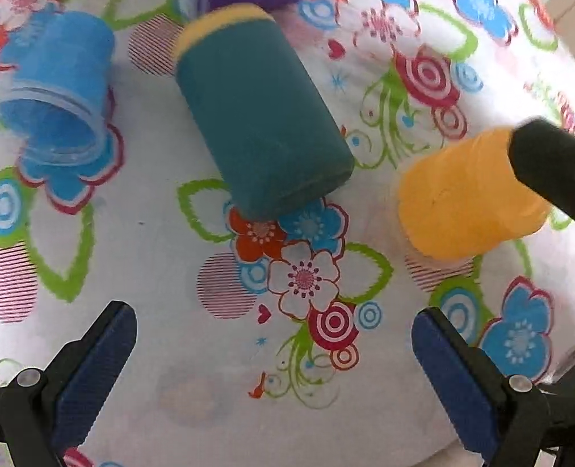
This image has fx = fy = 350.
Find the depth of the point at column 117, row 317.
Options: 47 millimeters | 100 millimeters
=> 100 millimeters
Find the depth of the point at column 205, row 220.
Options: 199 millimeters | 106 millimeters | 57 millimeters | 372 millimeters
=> 199 millimeters
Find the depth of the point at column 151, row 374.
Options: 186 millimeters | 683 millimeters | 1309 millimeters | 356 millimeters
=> 186 millimeters
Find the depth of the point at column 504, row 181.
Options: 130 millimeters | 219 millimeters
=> 130 millimeters
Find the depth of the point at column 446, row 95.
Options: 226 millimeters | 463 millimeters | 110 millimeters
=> 226 millimeters
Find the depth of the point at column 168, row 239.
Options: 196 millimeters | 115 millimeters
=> 196 millimeters
